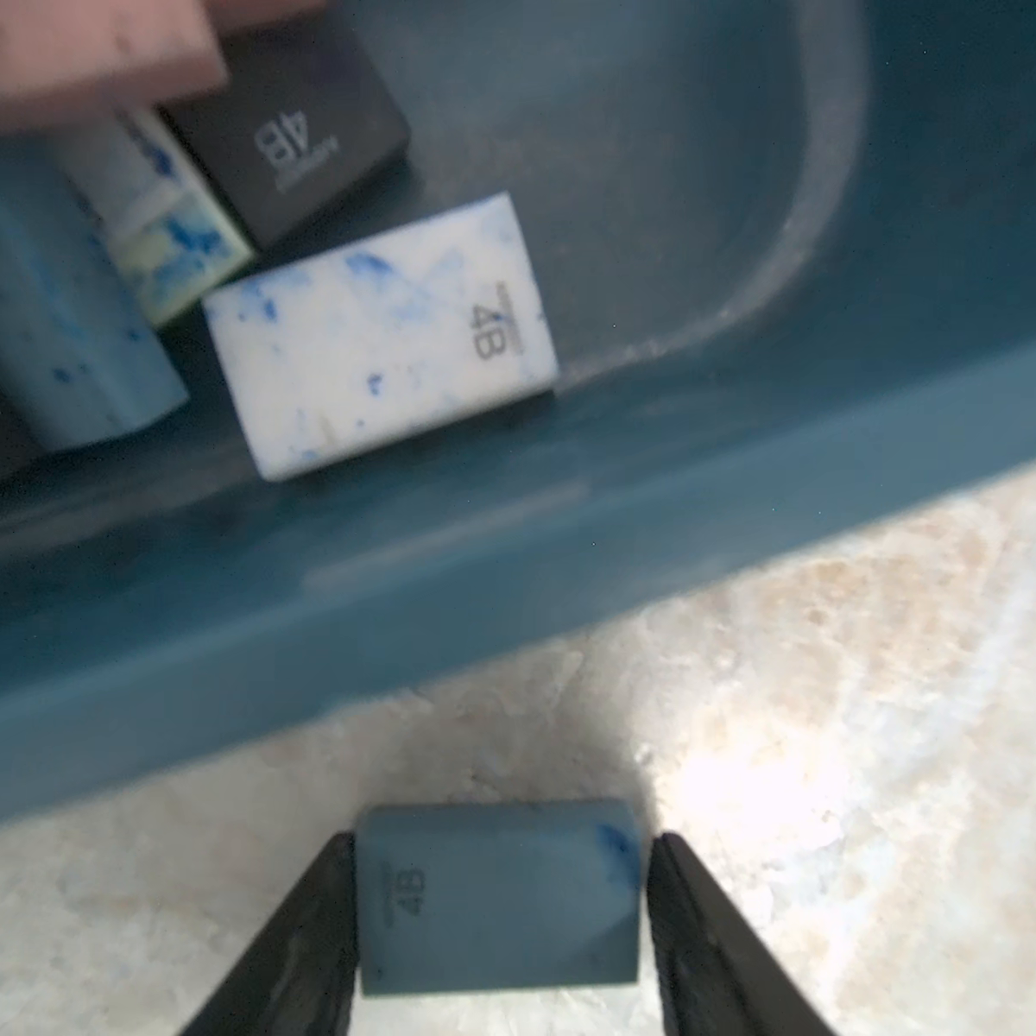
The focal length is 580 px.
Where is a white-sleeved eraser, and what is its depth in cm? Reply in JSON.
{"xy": [394, 336], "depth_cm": 7.9}
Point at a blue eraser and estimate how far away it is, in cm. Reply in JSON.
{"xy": [497, 893], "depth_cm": 8.8}
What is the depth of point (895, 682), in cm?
10.0
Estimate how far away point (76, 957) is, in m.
0.097
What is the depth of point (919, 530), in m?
0.097
